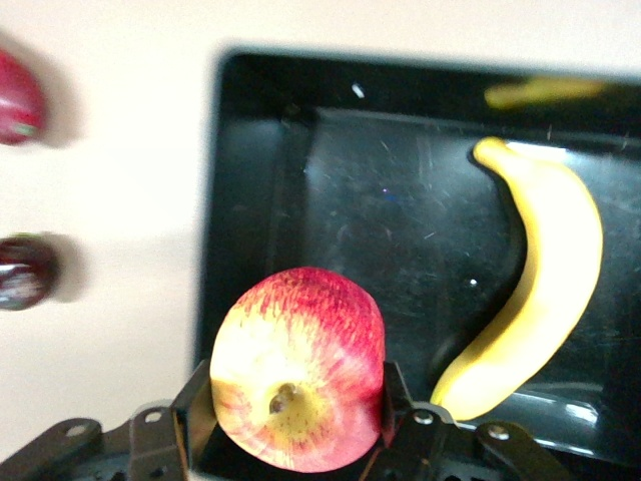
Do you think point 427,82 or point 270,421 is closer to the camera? point 270,421
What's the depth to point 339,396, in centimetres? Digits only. 13.0
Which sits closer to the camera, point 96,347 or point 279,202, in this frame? point 279,202
